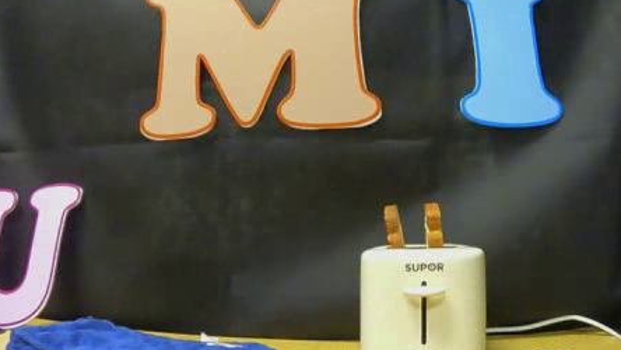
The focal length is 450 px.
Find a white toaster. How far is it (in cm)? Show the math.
Pixel: (424, 296)
Opposite edges: (360, 320), (486, 320)
Span in pixels = 486 − 360 = 126 px
Physical span ≈ 13.3 cm
Distance = focal length × physical span / span in pixels = 450 × 13.3 / 126 = 47.5 cm
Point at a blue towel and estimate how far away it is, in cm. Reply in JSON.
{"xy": [88, 349], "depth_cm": 48.4}
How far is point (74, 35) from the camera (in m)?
0.693
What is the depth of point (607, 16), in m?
0.662
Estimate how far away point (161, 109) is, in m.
0.679
